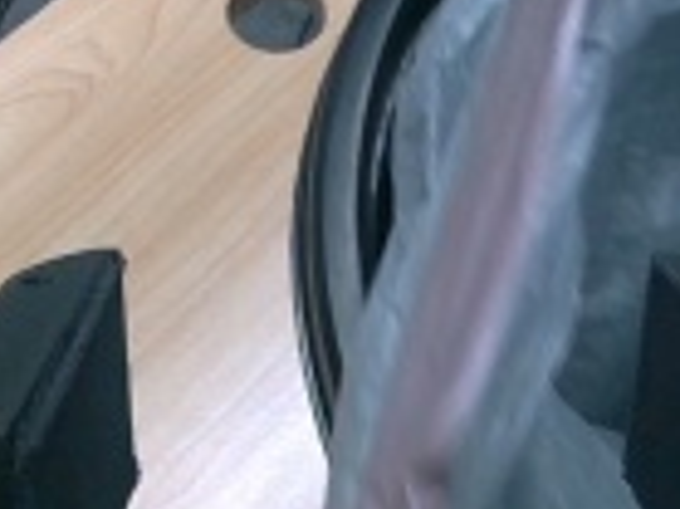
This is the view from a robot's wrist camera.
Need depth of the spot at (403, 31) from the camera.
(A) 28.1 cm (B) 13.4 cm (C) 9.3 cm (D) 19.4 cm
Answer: D
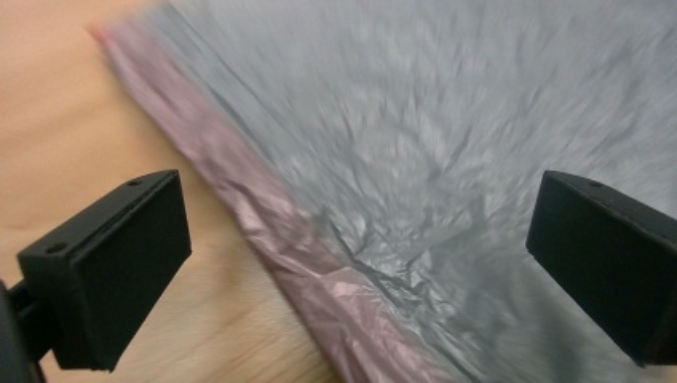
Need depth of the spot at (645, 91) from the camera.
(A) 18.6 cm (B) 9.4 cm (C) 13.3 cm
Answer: C
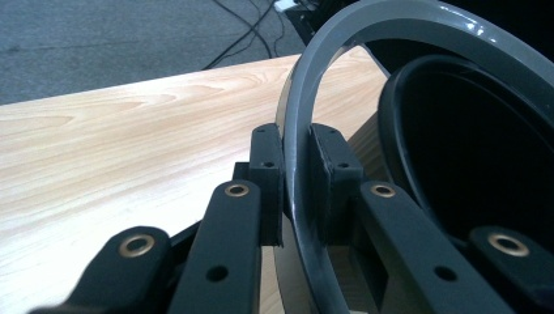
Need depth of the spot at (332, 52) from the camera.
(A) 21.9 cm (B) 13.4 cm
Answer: B
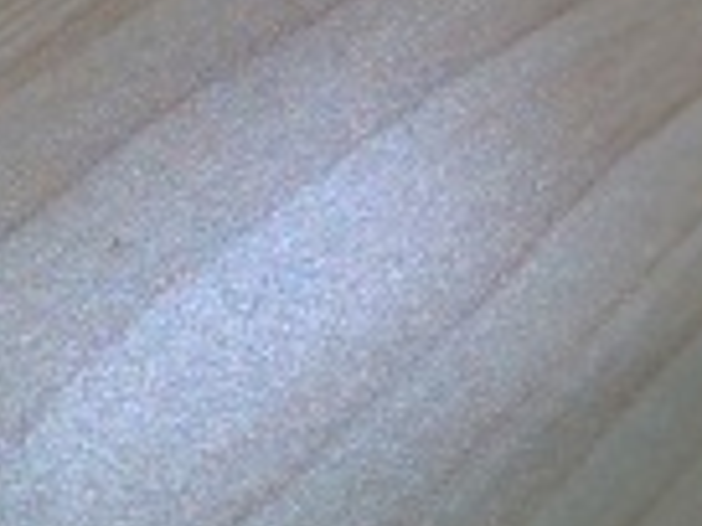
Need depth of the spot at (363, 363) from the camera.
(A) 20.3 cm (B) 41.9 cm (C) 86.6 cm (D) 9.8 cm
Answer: D
